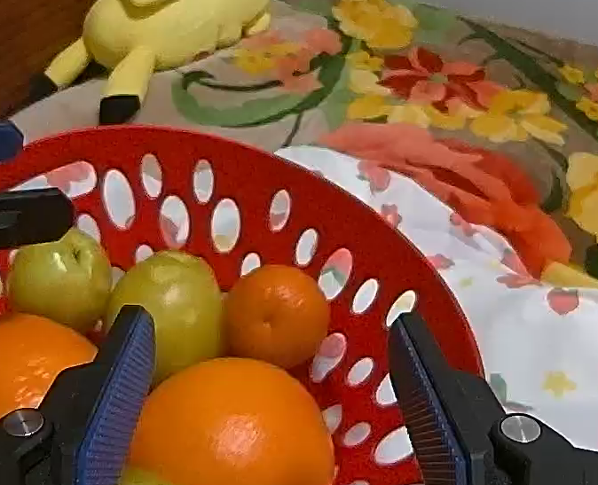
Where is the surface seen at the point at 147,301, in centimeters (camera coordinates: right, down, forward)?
(-6.5, 2.6, 22.8)

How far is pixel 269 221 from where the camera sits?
0.268m

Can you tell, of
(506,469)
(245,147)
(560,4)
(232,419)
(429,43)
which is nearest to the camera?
(506,469)

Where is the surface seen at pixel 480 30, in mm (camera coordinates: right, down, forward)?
(414, -465, 1112)

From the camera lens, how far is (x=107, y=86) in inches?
32.12

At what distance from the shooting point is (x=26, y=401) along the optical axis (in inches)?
5.95

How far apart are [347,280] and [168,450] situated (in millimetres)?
118

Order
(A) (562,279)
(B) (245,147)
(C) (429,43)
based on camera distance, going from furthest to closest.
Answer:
(C) (429,43) → (A) (562,279) → (B) (245,147)

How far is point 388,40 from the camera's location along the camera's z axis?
1.092m

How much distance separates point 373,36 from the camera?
109.6 cm

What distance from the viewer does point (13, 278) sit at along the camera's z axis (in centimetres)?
21.7

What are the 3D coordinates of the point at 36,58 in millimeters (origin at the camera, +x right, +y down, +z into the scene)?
(-475, -323, 865)

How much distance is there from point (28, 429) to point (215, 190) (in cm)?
20.4

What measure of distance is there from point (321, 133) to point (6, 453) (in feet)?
2.790

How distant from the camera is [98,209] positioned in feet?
0.872

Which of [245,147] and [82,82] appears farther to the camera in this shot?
[82,82]

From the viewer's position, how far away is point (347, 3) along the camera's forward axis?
1177 millimetres

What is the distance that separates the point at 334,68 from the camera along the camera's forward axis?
1.020m

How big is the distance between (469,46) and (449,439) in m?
1.136

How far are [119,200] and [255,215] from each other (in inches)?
2.84

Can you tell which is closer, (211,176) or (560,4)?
(211,176)

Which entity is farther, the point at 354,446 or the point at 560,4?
the point at 560,4

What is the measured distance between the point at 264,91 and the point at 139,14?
26.3cm
